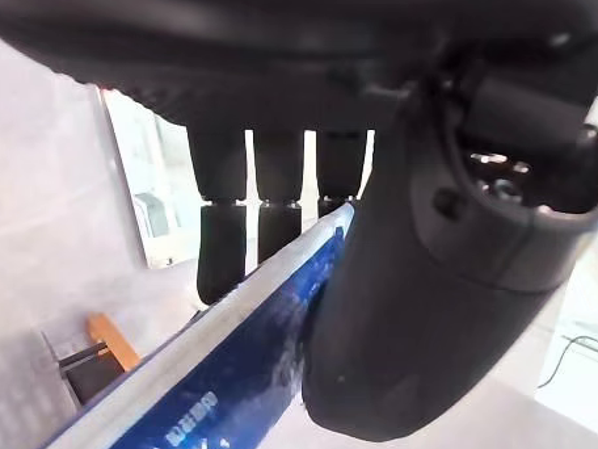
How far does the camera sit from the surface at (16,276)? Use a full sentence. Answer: From where the picture was taken, the surface at (16,276) is about 0.327 m away.
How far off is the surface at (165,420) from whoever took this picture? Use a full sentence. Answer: The camera is separated from the surface at (165,420) by 0.061 m.
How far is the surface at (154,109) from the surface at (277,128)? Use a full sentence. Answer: Going straight from the surface at (154,109) to the surface at (277,128) covers 0.022 m.
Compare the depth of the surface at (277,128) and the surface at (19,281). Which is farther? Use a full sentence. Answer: Of the surface at (277,128) and the surface at (19,281), the more remote from the camera is the surface at (19,281).
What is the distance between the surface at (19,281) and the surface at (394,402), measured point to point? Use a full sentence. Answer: The direct distance between the surface at (19,281) and the surface at (394,402) works out to 0.350 m.
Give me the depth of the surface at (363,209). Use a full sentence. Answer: As far as I can tell, the surface at (363,209) is 0.067 m from the camera.
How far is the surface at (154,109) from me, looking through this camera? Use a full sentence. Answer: The surface at (154,109) lies at roughly 0.072 m from the camera.
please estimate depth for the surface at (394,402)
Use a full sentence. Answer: The distance between the lens and the surface at (394,402) is 0.076 m.
